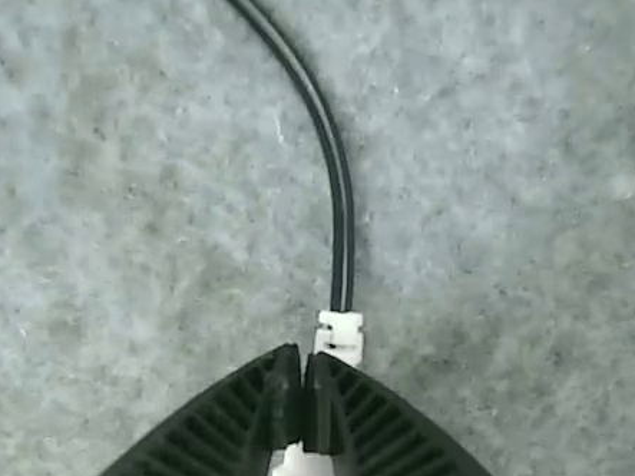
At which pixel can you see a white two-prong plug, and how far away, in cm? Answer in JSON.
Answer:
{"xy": [308, 470], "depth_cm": 12.7}

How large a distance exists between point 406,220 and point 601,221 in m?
0.044

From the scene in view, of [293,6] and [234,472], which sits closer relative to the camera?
[234,472]

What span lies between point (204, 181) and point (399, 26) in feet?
0.166

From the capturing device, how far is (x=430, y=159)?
13.7cm

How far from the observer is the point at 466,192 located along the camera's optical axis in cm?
13.9

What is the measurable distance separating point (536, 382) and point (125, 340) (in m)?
0.091

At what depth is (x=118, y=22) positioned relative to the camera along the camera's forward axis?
128 millimetres

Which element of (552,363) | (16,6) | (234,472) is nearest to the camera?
(234,472)

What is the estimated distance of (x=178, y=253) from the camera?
135 millimetres

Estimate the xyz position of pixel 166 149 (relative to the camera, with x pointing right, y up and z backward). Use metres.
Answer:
(-0.030, 0.018, -0.132)

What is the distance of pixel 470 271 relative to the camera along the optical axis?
14.1 cm

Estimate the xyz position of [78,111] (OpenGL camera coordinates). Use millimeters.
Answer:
(-47, 25, -129)

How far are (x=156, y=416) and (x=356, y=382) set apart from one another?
0.048m

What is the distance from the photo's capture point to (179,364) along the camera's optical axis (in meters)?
0.138

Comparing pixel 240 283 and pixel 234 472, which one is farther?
pixel 240 283

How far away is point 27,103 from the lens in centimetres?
12.8

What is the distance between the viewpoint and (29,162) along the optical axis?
0.130 m
